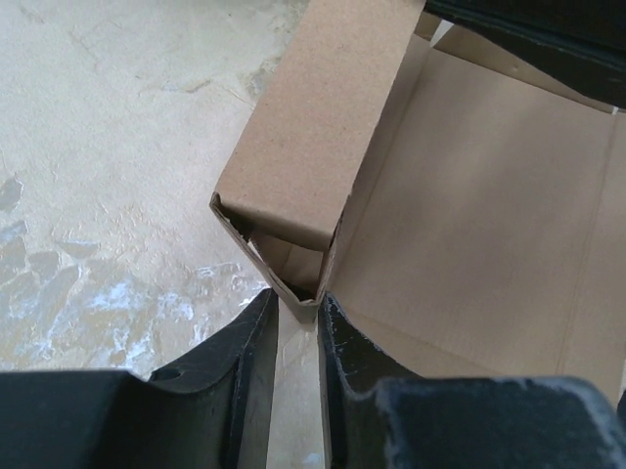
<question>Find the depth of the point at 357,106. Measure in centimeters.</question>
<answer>around 9.5 cm</answer>
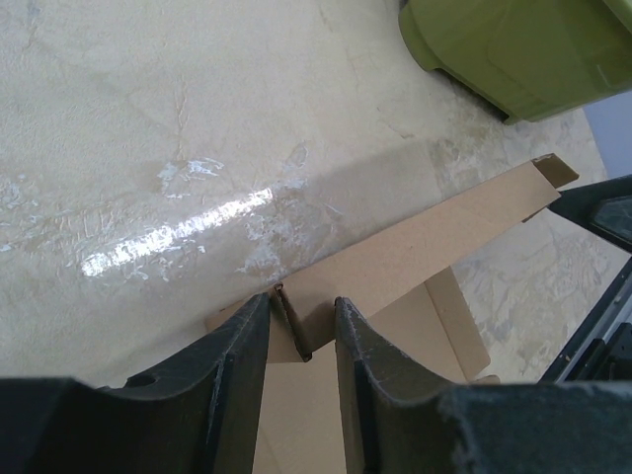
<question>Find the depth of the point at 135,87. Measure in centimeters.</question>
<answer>around 25.2 cm</answer>
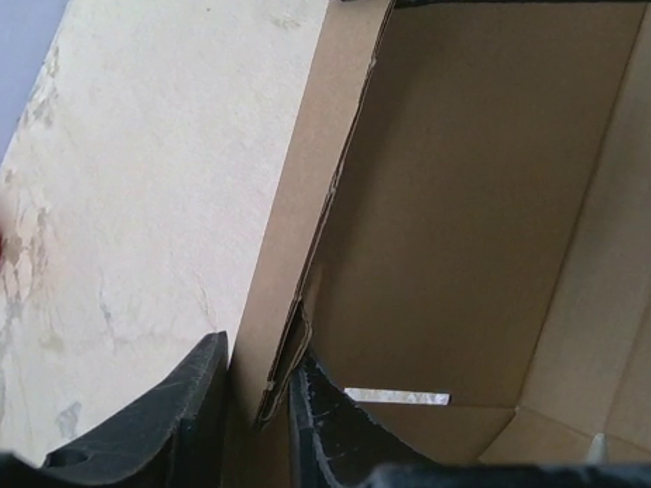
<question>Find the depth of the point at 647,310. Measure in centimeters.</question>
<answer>around 19.8 cm</answer>
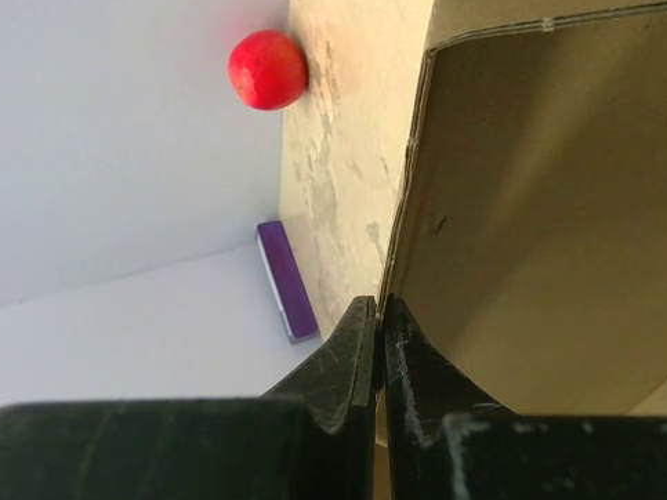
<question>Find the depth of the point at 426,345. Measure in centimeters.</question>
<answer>around 10.6 cm</answer>
